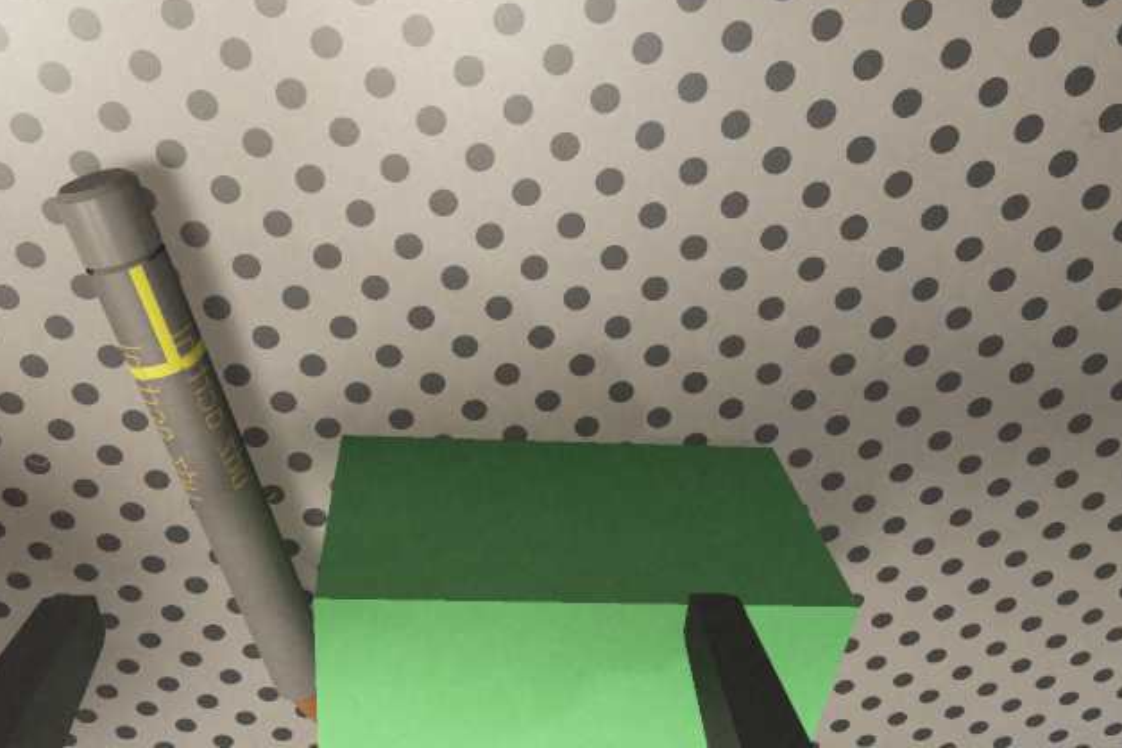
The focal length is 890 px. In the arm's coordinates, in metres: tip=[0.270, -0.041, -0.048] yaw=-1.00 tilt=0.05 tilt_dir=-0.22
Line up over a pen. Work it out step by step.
Pen: at (192, 417)
Where the gripper would land: (395, 611)
Gap right in the image ≈ -0.030 m
Gap up in the image ≈ 0.013 m
Image right, in the arm's axes = (cos(yaw), sin(yaw)) = (cos(-1.00), sin(-1.00)) = (0.540, -0.841)
Image up, in the arm's axes = (-sin(yaw), cos(yaw)) = (0.841, 0.540)
Move = gap right × image right + gap up × image up = -0.030 × (0.540, -0.841) + 0.013 × (0.841, 0.540) = (-0.005, 0.032) m
Goal = tip + move = (0.270, -0.041) + (-0.005, 0.032) = (0.265, -0.009) m
Distance to move = √((-0.005)² + 0.032²) = 0.032 m
Already lined up (within 0.02 m)? 0.032 ≥ 0.02, so no
